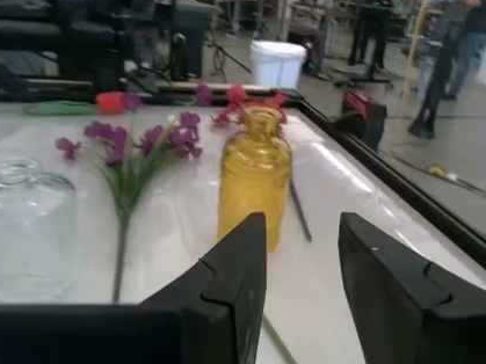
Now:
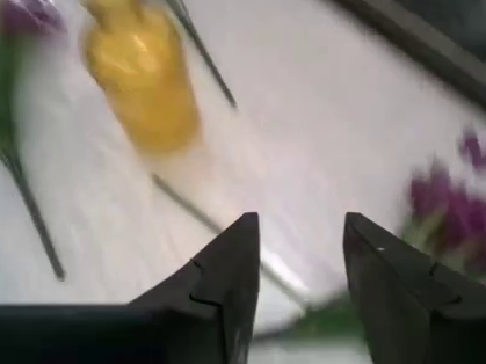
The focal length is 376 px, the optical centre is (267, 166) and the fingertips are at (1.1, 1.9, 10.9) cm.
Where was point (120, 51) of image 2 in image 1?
[248, 150]
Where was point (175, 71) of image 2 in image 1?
[279, 180]
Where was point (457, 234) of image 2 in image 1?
out of view
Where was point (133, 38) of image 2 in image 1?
[260, 148]
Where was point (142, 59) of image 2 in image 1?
[261, 158]
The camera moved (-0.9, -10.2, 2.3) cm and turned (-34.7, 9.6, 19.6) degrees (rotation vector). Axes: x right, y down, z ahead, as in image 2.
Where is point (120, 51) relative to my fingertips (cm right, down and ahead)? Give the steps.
In image 1: (248, 150)
Lens distortion: small
Corrected for the turn = (248, 150) rotated by (34.7, -9.6, -19.6) degrees = (118, -94)
Parallax in y = -94 - 51 = -145 px
Pixels from centre = -94 - 166 = -260 px
Depth = (focal length * move down - pixels from centre * move ahead) / parallax = (376 * (-10.2) - (-260) * 2.3) / (-145) = (-3835.2 - (-598)) / (-145) = -3237.2 / (-145) = 22.3 cm
Right of the camera = (x - centre x) * depth / focal length = (120 - 267) * 22.3 / 376 = -8.7 cm
Down from the camera = (y - centre y) * depth / focal length = (51 - 166) * 22.3 / 376 = -6.8 cm
From the fingertips = (right, down, depth) - fingertips = (-8.7, -6.8, 22.3) - (1.1, 1.9, 10.9) = (-9.8, -8.7, 11.4) cm
Between the fingers? no
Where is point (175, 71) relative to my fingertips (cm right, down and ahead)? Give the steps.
In image 1: (279, 180)
Lens distortion: small
Corrected for the turn = (279, 180) rotated by (34.7, -9.6, -19.6) degrees = (171, -64)
Parallax in y = -64 - 71 = -135 px
Pixels from centre = -64 - 166 = -230 px
Depth = (focal length * move down - pixels from centre * move ahead) / parallax = (376 * (-10.2) - (-230) * 2.3) / (-135) = (-3835.2 - (-529)) / (-135) = -3306.2 / (-135) = 24.5 cm
Right of the camera = (x - centre x) * depth / focal length = (175 - 267) * 24.5 / 376 = -6.0 cm
Down from the camera = (y - centre y) * depth / focal length = (71 - 166) * 24.5 / 376 = -6.2 cm
From the fingertips = (right, down, depth) - fingertips = (-6.0, -6.2, 24.5) - (1.1, 1.9, 10.9) = (-7.1, -8.1, 13.6) cm
Between the fingers? no
